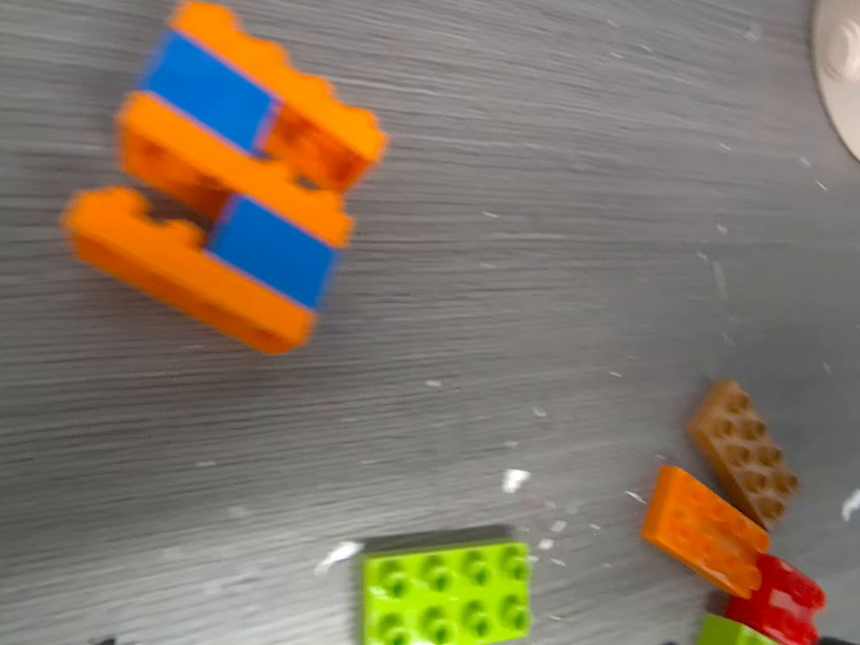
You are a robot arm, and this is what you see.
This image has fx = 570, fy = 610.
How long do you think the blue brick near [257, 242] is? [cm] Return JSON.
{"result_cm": 3.3}

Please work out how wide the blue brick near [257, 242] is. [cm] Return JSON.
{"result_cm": 1.8}

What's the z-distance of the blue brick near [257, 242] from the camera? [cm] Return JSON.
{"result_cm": 15.3}

